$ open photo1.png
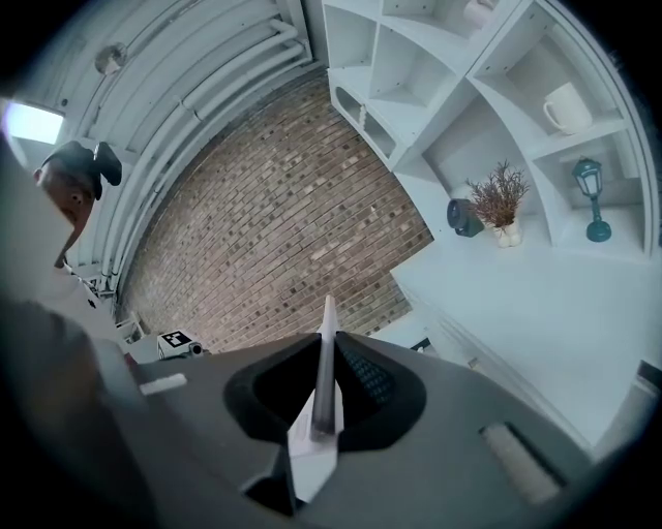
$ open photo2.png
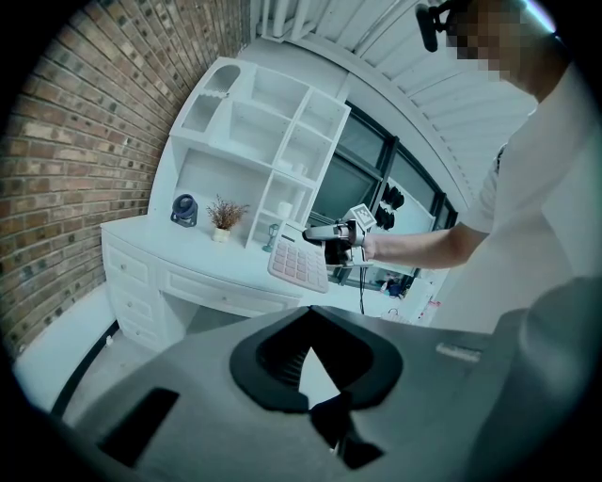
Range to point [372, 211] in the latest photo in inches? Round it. 66 inches
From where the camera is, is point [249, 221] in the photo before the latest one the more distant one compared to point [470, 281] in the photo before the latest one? Yes
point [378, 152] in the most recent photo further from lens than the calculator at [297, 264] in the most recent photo Yes
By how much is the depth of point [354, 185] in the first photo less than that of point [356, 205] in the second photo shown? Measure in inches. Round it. 30 inches
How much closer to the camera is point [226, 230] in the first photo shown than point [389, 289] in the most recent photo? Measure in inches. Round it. 40 inches
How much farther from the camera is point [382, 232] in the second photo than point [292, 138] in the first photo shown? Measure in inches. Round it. 37 inches
